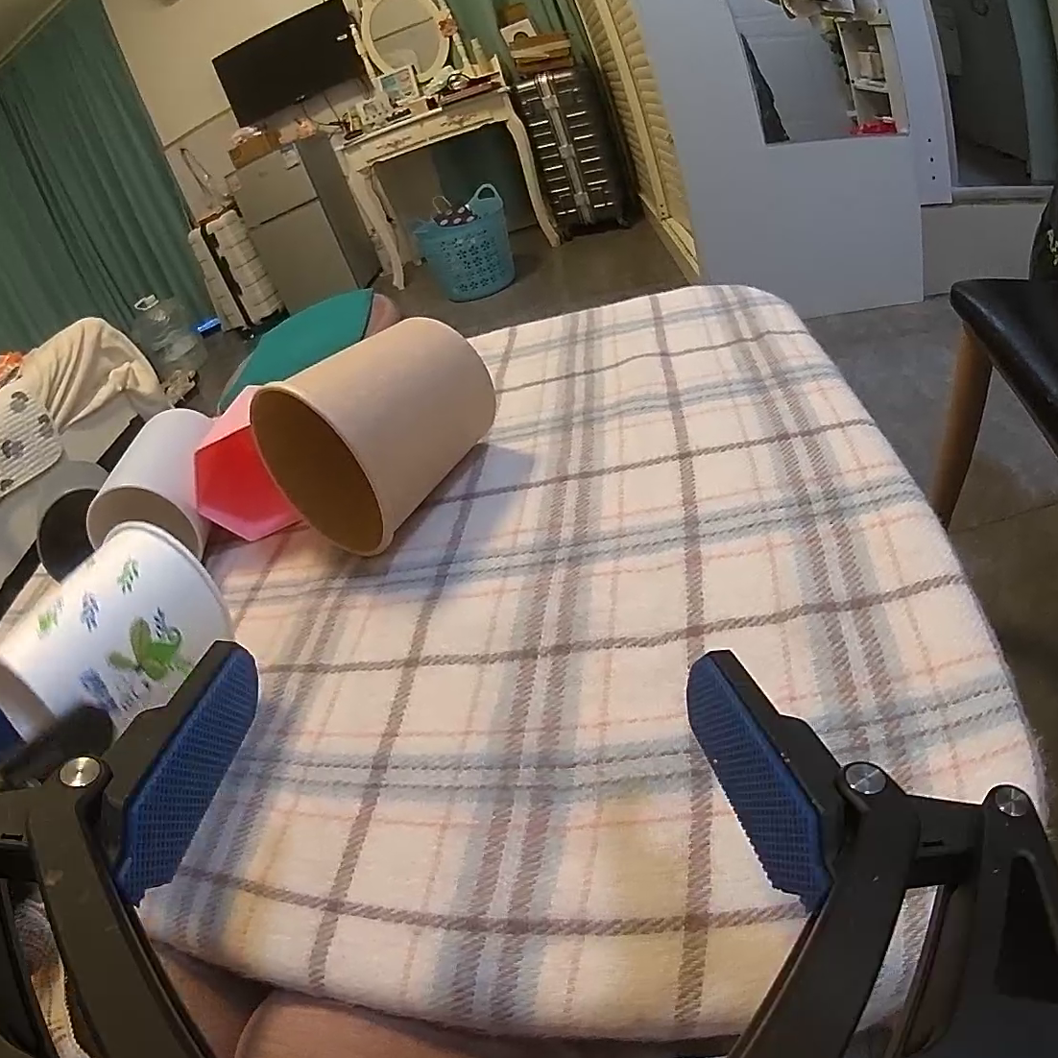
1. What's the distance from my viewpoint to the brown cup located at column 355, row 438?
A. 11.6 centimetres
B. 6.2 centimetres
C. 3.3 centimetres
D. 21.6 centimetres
D
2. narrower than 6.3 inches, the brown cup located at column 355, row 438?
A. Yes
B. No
A
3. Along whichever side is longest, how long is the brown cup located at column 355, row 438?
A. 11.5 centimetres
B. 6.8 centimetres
A
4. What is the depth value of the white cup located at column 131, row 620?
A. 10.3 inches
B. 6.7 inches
B
